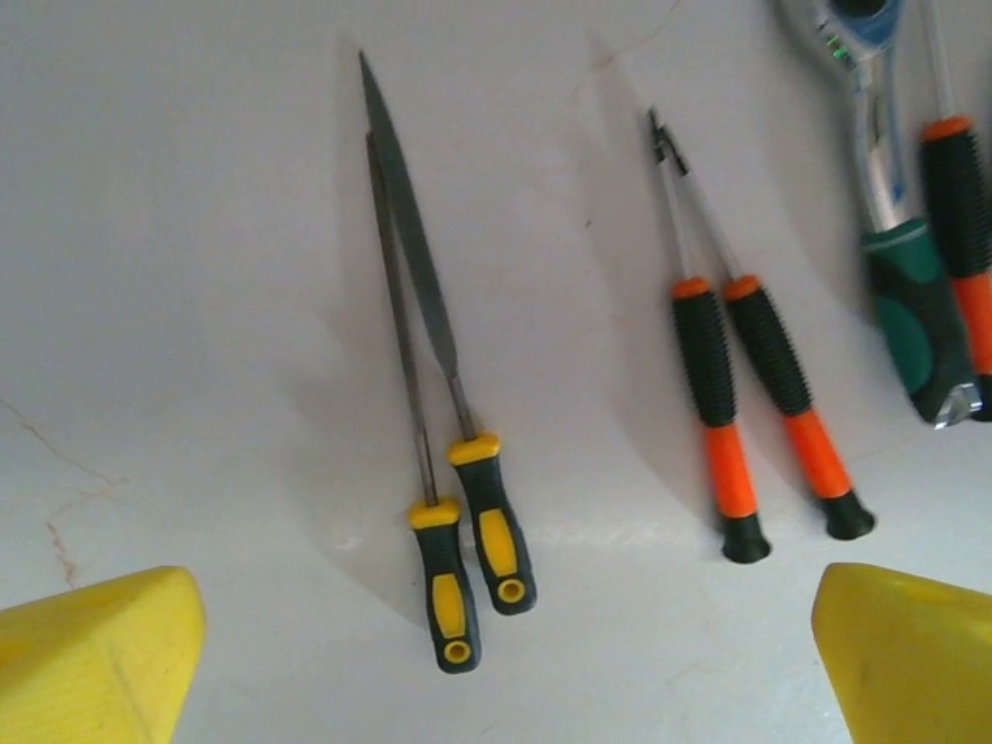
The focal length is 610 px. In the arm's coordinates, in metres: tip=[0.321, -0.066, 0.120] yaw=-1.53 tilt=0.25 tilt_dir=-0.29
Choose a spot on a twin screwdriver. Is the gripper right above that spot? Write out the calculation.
Twin screwdriver: pixel (755, 318)
Going straight down, the gripper lands at: (479, 414)
Gap right in the image ~ 0.082 m
Gap up in the image ~ 0.030 m
Image right, in the arm's axes = (cos(yaw), sin(yaw)) = (cos(-1.53), sin(-1.53)) = (0.041, -0.999)
Image up, in the arm's axes = (-sin(yaw), cos(yaw)) = (0.999, 0.041)
Move = gap right * image right + gap up * image up = 0.082 * (0.041, -0.999) + 0.030 * (0.999, 0.041) = (0.033, -0.081) m
New position = tip + move = (0.321, -0.066) + (0.033, -0.081) = (0.354, -0.147) m
Length of the move = sqrt(0.033**2 + (-0.081)**2) = 0.087 m
Lined up (within 0.02 m)? 0.087 >= 0.02, so no
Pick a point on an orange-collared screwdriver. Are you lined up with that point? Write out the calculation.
Orange-collared screwdriver: pixel (949, 148)
Going straight down, the gripper lands at: (479, 414)
Gap right in the image ~ 0.136 m
Gap up in the image ~ 0.078 m
Image right, in the arm's axes = (cos(yaw), sin(yaw)) = (cos(-1.53), sin(-1.53)) = (0.041, -0.999)
Image up, in the arm's axes = (-sin(yaw), cos(yaw)) = (0.999, 0.041)
Move = gap right * image right + gap up * image up = 0.136 * (0.041, -0.999) + 0.078 * (0.999, 0.041) = (0.083, -0.133) m
New position = tip + move = (0.321, -0.066) + (0.083, -0.133) = (0.404, -0.199) m
Length of the move = sqrt(0.083**2 + (-0.133)**2) = 0.157 m
Lined up (within 0.02 m)? 0.157 >= 0.02, so no
